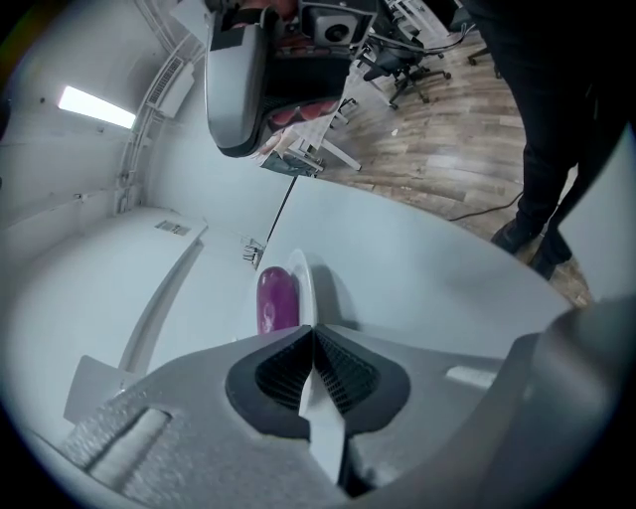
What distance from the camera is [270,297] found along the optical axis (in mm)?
149

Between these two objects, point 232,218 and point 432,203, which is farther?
point 232,218

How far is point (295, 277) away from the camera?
0.526ft

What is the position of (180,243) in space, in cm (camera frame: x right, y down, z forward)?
(-205.7, -11.6, 183.4)

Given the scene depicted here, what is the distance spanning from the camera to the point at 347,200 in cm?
16.0

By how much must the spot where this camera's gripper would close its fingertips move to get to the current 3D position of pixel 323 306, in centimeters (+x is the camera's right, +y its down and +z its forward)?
(0.0, 0.3, 3.6)

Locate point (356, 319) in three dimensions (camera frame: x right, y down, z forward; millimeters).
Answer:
(32, 55, 110)

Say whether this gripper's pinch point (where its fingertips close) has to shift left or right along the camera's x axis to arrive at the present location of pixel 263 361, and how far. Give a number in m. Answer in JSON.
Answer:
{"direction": "left", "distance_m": 0.032}

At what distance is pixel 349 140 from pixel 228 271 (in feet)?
8.14

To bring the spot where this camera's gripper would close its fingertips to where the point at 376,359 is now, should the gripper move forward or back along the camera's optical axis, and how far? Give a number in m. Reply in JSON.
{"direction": "back", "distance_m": 0.049}

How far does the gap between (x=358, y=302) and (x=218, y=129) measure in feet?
0.49

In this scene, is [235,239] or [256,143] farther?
[235,239]

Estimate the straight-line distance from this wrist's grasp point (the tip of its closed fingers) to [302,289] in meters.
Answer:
0.05

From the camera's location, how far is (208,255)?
83.23 inches

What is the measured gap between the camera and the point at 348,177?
1.46 meters

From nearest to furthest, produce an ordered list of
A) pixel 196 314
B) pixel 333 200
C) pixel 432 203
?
pixel 333 200 < pixel 432 203 < pixel 196 314

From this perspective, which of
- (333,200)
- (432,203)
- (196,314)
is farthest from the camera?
(196,314)

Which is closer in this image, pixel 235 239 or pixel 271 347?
pixel 271 347

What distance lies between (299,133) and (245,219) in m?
2.51

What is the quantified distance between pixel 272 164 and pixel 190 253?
1.86 metres

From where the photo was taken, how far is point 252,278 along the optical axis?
2253 millimetres

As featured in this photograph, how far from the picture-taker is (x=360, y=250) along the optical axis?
12.7 cm

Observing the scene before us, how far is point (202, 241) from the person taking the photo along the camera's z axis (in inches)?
92.26

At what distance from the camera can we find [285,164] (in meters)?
2.10

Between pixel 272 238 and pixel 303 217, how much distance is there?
6.78 inches

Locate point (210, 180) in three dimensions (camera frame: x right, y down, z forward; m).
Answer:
(-2.116, -1.416, 2.498)

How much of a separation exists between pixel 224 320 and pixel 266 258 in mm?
1466
